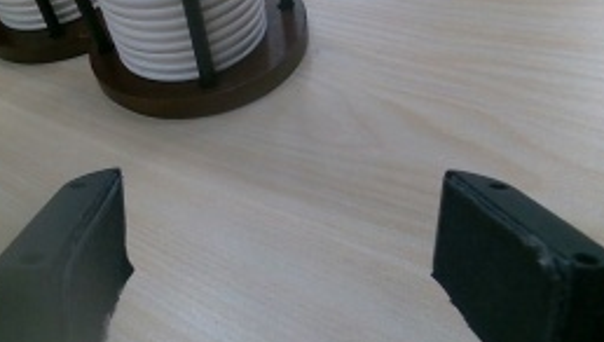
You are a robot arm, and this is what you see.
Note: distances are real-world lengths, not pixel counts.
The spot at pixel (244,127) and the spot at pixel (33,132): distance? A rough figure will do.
About 0.10 metres.
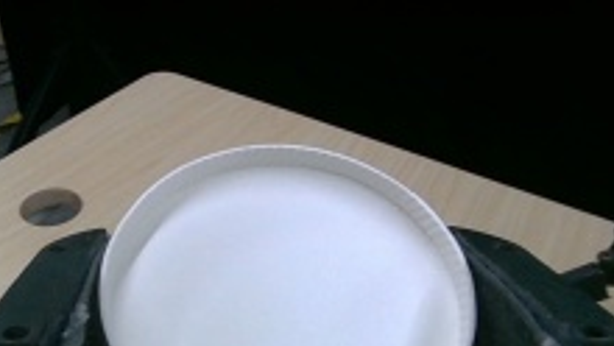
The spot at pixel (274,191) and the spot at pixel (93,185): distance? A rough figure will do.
About 0.43 metres.
